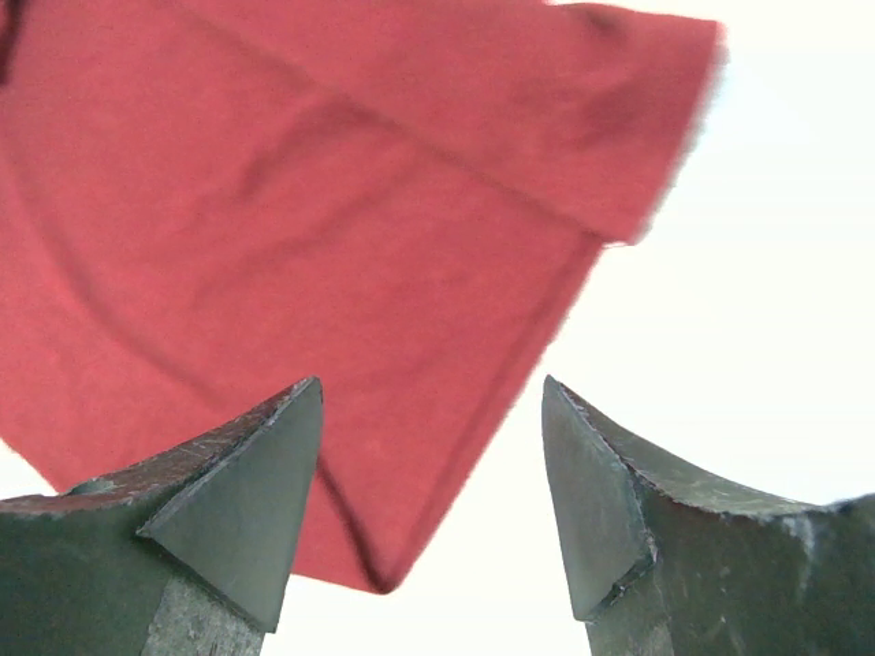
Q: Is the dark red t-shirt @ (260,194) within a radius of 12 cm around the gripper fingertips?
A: nope
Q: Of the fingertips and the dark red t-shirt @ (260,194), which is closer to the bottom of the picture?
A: the fingertips
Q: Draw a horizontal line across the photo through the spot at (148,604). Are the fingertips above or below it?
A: above
